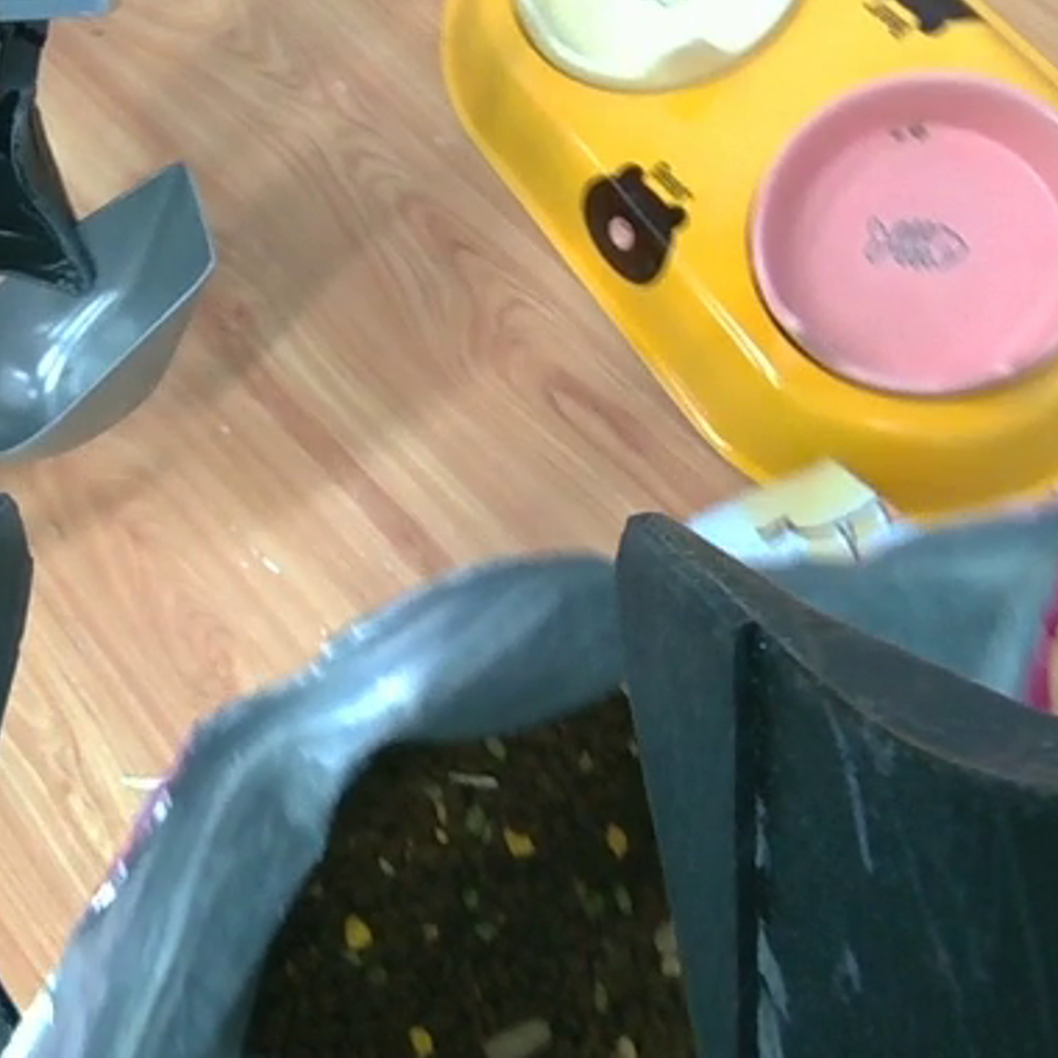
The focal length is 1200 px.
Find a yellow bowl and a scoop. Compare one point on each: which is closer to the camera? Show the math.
Yellow bowl: at (633, 168), depth ≈ 50.3 cm
Scoop: at (59, 368), depth ≈ 45.2 cm
Compare the depths: 45.2 < 50.3
Answer: scoop
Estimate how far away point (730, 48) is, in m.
0.497
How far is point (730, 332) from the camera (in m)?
0.477
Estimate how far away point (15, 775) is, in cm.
55.1
